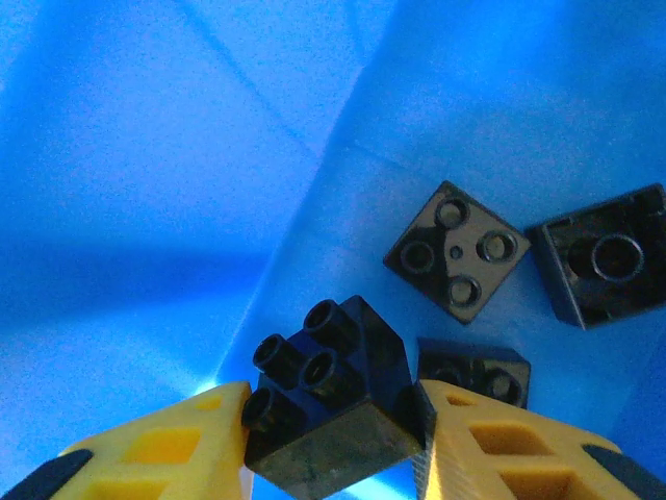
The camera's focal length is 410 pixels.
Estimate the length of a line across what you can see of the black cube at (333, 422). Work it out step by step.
True size ≈ 3.4 cm
Endpoints: (292, 335), (360, 479)
Apparent size = √((360 - 292)² + (479 - 335)²) = 159 px
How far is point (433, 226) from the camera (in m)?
0.12
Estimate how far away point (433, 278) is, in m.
0.12
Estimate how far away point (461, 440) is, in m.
0.07
